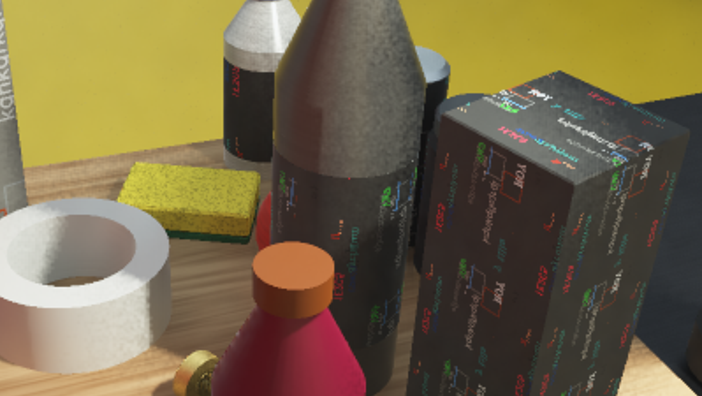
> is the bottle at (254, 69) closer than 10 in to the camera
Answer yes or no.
no
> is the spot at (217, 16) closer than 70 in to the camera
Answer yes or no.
no
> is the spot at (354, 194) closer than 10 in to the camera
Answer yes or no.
no
